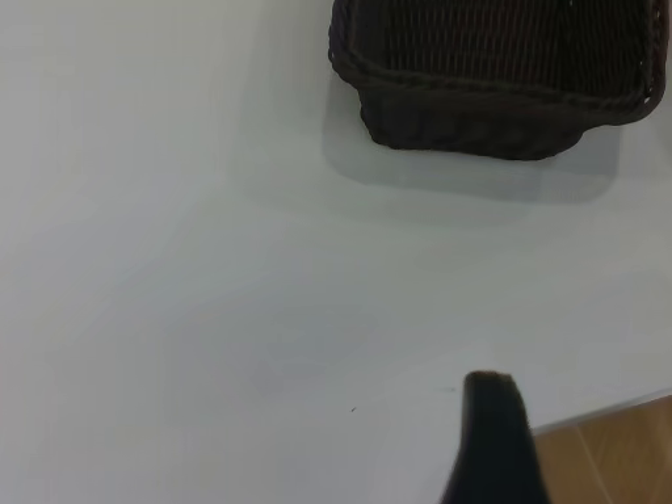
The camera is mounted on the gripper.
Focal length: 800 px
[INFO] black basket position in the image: (504, 36)
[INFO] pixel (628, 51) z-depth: 48.9 cm
